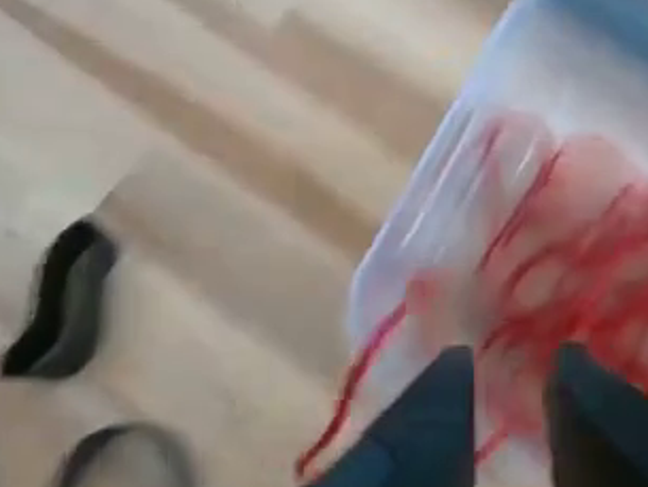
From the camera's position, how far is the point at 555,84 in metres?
0.273

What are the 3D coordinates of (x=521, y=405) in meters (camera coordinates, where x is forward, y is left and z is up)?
(0.239, -0.071, -0.058)

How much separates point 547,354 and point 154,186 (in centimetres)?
16.0

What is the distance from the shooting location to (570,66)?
0.275 meters

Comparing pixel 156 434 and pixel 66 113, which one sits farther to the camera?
pixel 66 113

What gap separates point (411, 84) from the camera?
27.9 cm

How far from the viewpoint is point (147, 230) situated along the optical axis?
27.1cm

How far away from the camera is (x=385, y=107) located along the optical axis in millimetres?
277

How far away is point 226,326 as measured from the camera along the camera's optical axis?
0.258 m

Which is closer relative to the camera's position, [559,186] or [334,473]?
[334,473]

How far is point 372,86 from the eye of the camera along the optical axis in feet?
0.918

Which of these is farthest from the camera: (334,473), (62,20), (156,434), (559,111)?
(62,20)

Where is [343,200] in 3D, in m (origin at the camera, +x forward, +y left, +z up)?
(0.268, -0.008, 0.016)

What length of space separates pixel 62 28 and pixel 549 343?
22.7 centimetres

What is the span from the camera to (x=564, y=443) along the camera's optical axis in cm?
8.4

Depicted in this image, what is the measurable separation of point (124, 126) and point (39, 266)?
6.1cm

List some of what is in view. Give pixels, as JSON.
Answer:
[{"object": "red rubber band", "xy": [353, 379]}]
